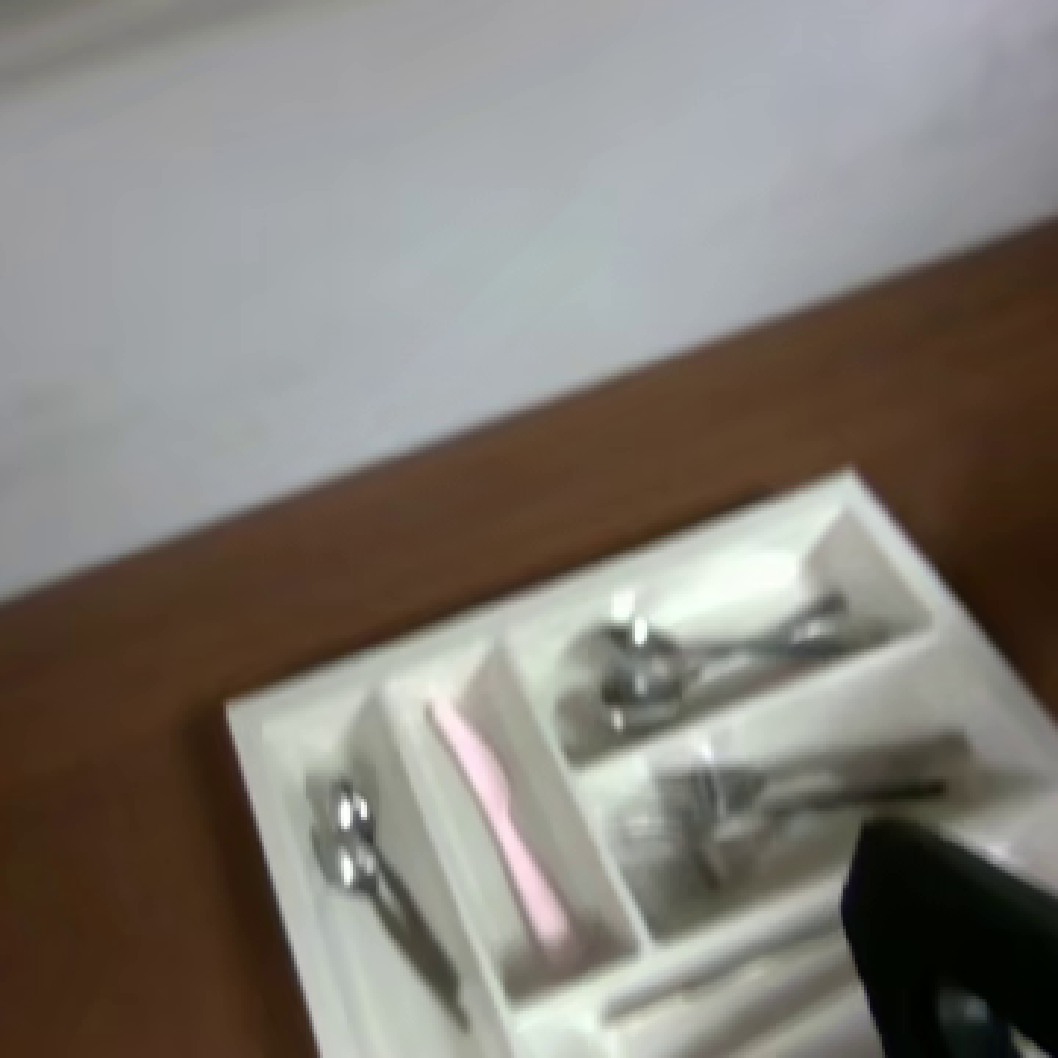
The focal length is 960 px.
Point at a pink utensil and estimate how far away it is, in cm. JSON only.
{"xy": [489, 780], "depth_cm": 59.2}
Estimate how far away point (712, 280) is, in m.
0.721
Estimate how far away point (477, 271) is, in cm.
63.4
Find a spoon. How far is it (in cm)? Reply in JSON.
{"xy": [656, 665], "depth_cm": 61.1}
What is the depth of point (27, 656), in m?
0.691
